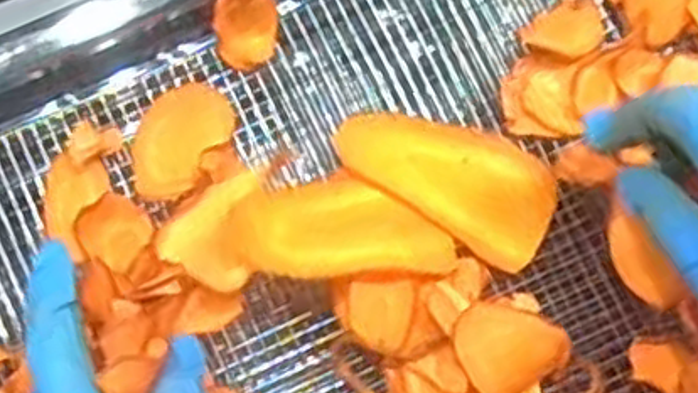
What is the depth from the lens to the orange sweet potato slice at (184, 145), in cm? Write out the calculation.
Edge pixels: (216, 88), (139, 196)
Actual size across the line of sight ≈ 5.5 cm
Apparent size = √((216 - 139)² + (196 - 88)²) = 133 px
Focal length ≈ 1020 px
Depth = focal length · actual size / apparent size = 1020 · 5.5 / 133 = 42.2 cm
